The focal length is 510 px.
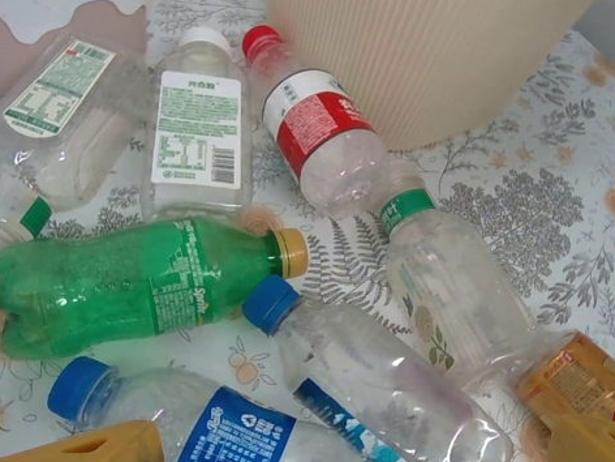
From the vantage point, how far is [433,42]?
326 mm

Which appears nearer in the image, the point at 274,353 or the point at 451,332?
the point at 451,332

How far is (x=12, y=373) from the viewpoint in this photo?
280 mm

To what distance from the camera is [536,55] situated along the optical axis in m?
0.367

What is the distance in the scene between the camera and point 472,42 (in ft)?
1.070

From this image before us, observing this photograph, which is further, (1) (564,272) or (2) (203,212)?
(1) (564,272)

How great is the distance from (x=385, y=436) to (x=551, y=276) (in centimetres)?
21.4

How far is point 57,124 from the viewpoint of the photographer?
0.296 metres

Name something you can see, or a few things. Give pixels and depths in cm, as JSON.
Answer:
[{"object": "blue-labelled bottle", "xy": [240, 454], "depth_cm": 22.6}]

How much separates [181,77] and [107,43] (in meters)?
0.048

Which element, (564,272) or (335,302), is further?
(564,272)

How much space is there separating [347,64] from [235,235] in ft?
0.530

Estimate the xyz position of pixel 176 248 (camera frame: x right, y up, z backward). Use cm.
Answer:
(-6.7, -0.9, -26.9)

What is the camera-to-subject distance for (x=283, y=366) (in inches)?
11.21

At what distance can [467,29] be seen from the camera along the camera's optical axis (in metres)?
0.316

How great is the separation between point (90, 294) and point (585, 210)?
1.286 feet

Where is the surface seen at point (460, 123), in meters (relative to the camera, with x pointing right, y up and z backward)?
(0.126, 0.088, -0.418)

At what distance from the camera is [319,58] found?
39.7cm
